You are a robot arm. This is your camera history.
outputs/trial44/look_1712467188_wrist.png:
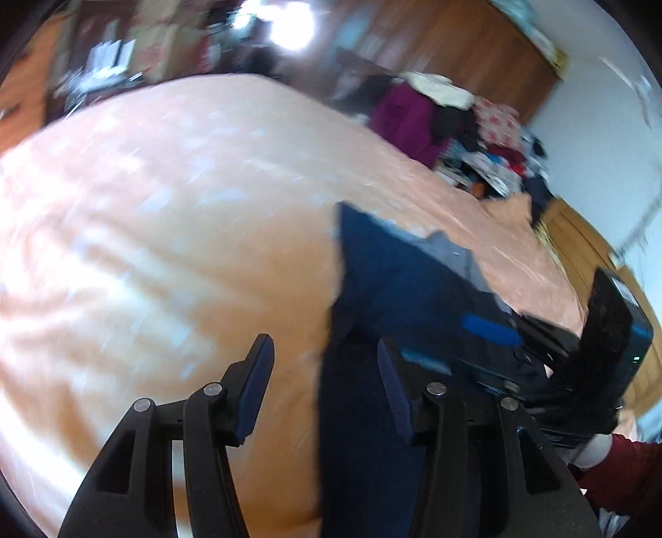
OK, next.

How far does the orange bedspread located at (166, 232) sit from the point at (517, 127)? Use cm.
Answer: Approximately 206.2 cm
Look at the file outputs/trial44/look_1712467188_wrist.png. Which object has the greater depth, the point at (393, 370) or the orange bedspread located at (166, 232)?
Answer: The orange bedspread located at (166, 232)
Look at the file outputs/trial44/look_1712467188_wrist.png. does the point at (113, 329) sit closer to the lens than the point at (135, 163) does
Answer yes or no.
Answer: Yes
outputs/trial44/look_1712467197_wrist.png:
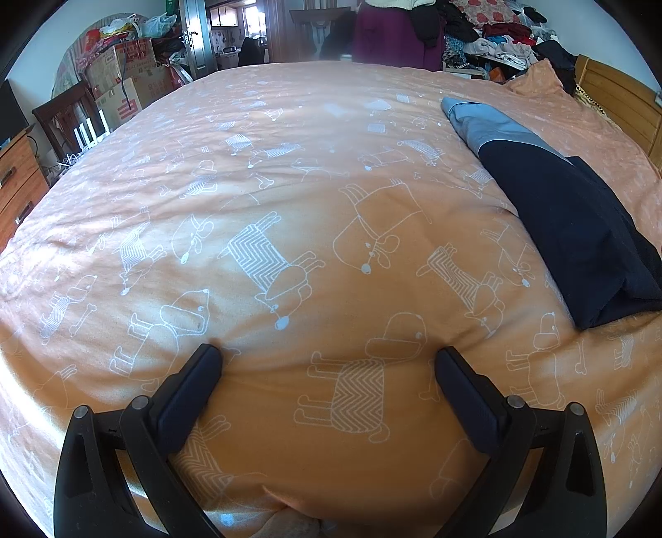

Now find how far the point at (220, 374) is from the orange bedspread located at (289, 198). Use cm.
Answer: Approximately 9.1 cm
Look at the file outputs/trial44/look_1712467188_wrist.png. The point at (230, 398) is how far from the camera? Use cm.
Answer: Approximately 7.1 cm
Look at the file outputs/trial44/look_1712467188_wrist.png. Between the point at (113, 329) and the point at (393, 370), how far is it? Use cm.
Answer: Approximately 19.5 cm
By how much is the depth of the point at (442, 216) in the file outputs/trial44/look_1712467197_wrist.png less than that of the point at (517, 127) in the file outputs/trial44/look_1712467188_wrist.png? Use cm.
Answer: 107.0 cm
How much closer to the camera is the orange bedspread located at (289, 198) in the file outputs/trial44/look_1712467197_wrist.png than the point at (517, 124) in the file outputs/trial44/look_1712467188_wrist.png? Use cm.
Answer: 107.4 cm
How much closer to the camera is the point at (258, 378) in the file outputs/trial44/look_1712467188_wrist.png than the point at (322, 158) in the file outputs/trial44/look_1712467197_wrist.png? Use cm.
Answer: 9.8 cm
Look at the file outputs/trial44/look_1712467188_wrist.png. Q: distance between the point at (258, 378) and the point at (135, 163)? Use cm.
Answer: Approximately 34.1 cm
